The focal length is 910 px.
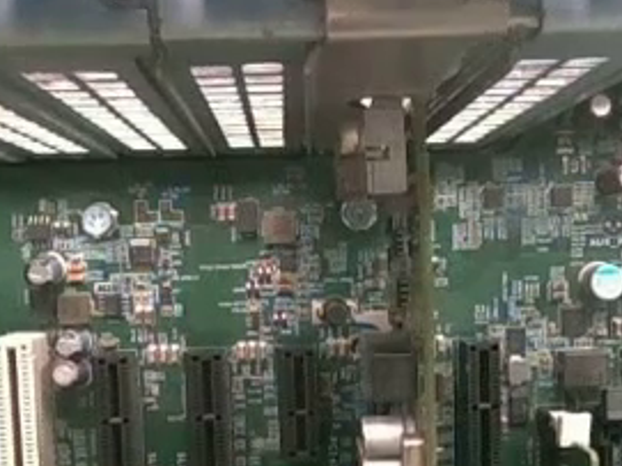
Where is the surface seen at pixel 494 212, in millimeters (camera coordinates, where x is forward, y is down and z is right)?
(208, -4, 42)

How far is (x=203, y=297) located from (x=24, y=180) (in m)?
0.048

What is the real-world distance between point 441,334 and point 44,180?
0.096 metres

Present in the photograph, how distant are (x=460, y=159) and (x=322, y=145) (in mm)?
35

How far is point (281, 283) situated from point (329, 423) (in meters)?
0.034

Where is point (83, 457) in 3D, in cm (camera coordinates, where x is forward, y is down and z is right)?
(20.4, 5.2, -5.2)

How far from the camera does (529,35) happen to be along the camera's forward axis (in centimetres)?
10.3

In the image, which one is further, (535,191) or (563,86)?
(535,191)

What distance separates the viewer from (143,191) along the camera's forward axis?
0.679 ft

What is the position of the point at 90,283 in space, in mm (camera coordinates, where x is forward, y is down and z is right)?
(206, 12, -50)

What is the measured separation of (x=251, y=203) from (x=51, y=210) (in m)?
0.045

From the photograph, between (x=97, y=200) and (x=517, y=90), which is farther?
(x=97, y=200)

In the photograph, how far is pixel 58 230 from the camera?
0.677ft

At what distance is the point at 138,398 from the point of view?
0.668 ft

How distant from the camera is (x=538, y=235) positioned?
208 millimetres

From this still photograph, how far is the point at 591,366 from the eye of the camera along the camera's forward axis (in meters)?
0.202

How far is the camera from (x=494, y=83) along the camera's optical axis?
0.130 metres

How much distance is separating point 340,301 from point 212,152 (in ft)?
0.144

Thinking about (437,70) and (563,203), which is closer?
(437,70)

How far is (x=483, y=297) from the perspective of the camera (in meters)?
0.208

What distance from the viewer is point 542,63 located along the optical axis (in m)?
0.117
